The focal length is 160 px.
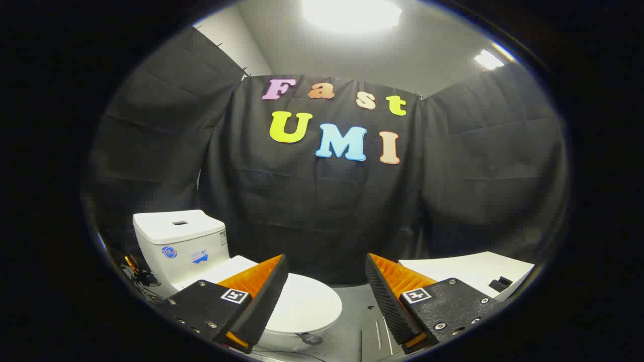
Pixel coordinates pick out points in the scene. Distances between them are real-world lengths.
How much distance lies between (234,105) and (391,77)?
1.770m

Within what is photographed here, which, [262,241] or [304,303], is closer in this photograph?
[304,303]

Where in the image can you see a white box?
(468,272)

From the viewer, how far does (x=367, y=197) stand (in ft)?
3.827

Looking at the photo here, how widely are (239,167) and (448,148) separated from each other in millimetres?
1560

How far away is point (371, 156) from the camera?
1.178 m

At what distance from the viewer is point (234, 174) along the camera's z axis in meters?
1.085

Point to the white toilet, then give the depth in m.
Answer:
(200, 256), 0.416 m

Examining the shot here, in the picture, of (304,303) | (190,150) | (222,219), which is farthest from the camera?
(222,219)

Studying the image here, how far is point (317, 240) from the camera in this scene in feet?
3.733

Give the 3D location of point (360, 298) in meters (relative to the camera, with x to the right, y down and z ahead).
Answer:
(0.238, 0.954, 0.945)

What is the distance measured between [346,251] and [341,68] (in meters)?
2.343

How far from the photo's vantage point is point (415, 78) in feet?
4.616

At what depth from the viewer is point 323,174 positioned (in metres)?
1.149

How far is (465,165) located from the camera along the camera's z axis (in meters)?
0.800

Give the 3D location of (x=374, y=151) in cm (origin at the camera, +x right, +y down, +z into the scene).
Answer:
(34.1, -30.9, 117.9)

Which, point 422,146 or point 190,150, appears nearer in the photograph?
point 190,150

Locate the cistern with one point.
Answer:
(175, 234)

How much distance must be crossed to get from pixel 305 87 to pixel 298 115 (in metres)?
0.358

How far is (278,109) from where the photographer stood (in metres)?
1.143

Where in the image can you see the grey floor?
[352,321]
